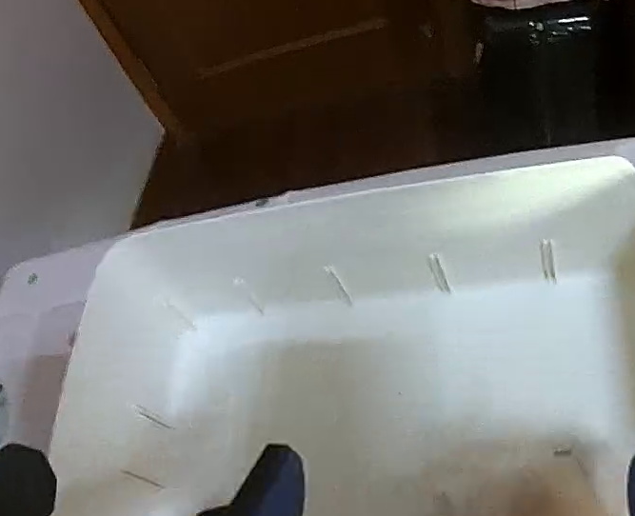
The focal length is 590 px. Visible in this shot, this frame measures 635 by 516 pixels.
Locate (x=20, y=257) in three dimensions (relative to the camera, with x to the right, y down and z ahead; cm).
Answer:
(-64.5, -1.2, 113.4)

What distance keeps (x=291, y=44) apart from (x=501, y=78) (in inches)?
25.12

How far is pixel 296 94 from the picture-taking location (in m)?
1.571

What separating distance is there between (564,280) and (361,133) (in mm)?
1193

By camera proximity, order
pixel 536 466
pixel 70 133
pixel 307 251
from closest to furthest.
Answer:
pixel 536 466
pixel 307 251
pixel 70 133

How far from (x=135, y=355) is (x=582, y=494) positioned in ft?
0.849

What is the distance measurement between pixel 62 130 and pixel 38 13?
0.976 ft

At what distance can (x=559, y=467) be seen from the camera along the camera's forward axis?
0.813ft

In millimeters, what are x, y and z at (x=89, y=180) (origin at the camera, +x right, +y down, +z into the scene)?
(-577, -195, 1373)

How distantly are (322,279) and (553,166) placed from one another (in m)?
0.148

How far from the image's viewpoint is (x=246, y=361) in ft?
1.169

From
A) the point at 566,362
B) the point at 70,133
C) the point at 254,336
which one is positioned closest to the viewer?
the point at 566,362

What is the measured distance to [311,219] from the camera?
0.292m

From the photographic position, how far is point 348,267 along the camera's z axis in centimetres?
32.1

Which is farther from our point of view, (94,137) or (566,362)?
(94,137)

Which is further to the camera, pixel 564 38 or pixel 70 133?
pixel 70 133

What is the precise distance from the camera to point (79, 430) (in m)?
0.284

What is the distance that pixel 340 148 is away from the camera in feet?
4.740

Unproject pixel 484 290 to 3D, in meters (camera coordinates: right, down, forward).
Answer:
(0.093, 0.018, 0.315)

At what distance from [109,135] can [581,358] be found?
1425 millimetres

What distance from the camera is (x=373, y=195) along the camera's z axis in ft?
0.891

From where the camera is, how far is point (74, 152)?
1.329m

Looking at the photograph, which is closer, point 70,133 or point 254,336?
point 254,336
